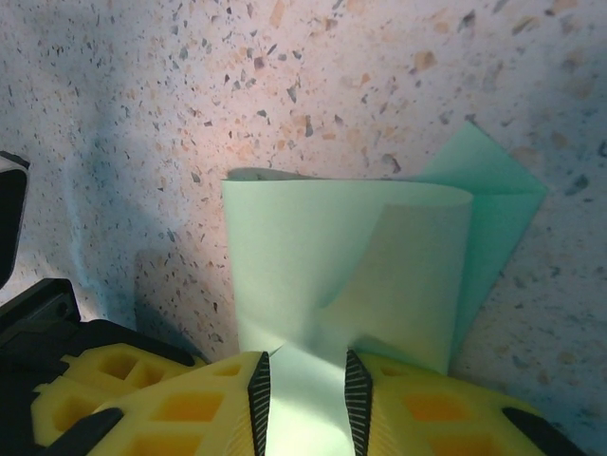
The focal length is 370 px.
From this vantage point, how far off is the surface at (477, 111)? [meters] About 0.064 meters.
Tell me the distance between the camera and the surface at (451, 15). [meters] 0.063 meters, roughly.
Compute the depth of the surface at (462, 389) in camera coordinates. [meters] Close to 0.068 meters.
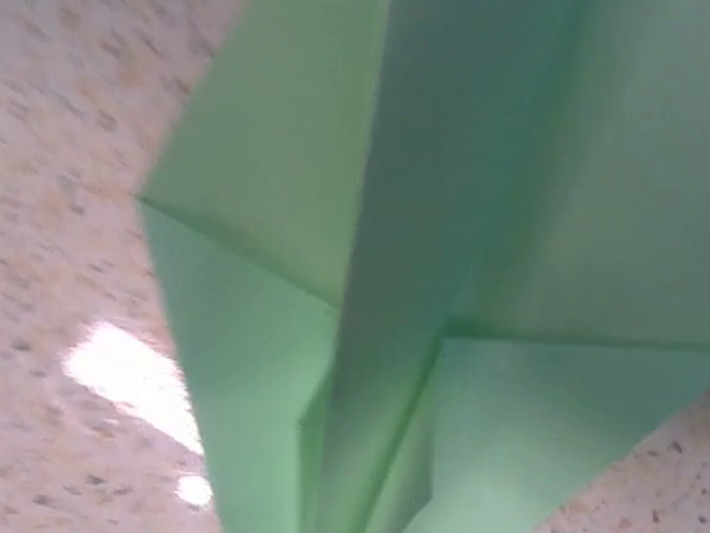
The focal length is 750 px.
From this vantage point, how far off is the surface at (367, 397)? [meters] About 0.145 meters.
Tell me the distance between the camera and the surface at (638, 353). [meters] 0.141 meters, roughly.
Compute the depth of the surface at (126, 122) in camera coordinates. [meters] Close to 0.165 meters.
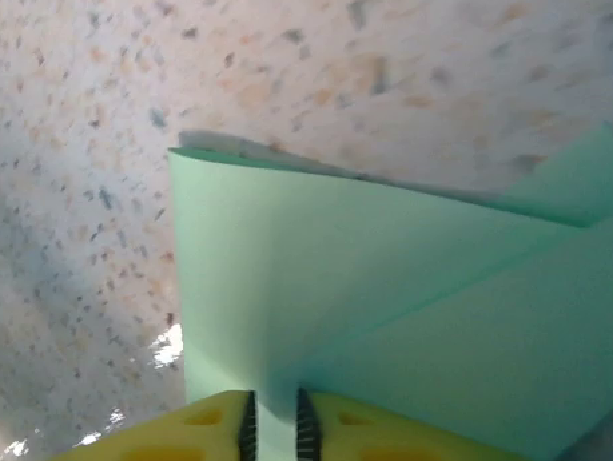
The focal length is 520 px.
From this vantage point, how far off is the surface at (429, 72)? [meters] About 0.064 meters.
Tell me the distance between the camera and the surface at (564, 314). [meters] 0.063 meters, roughly.
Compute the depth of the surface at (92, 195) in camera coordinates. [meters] Close to 0.113 meters.
